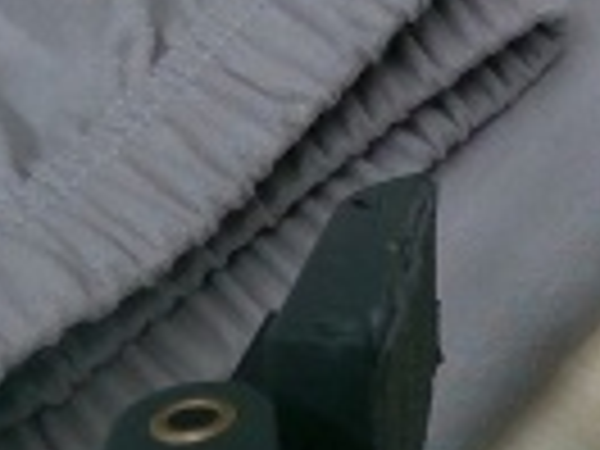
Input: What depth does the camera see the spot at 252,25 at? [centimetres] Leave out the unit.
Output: 14.8
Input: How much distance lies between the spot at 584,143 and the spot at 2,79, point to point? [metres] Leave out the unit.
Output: 0.090
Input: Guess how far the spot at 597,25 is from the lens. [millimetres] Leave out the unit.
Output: 154
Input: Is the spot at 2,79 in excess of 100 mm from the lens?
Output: Yep
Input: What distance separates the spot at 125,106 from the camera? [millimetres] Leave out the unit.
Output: 149
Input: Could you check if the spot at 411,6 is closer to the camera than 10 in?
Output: Yep
